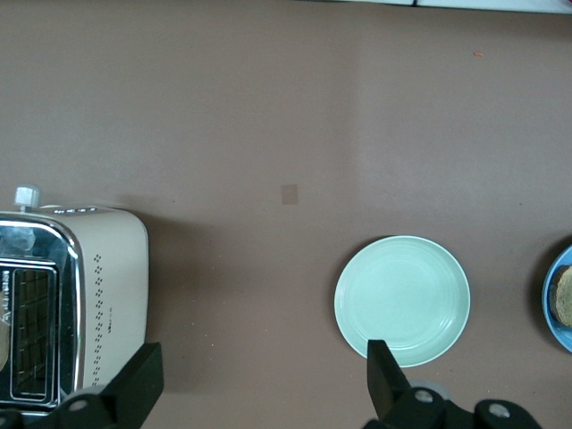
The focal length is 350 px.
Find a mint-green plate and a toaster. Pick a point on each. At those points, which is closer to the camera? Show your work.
Mint-green plate: pixel (402, 290), depth ≈ 52.0 cm
Toaster: pixel (74, 263), depth ≈ 35.1 cm
Comparison: 35.1 < 52.0
Closer to the camera: toaster
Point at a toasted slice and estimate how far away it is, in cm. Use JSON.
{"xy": [559, 308], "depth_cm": 50.5}
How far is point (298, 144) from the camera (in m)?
0.515
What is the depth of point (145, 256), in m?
0.501
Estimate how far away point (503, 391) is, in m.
0.536
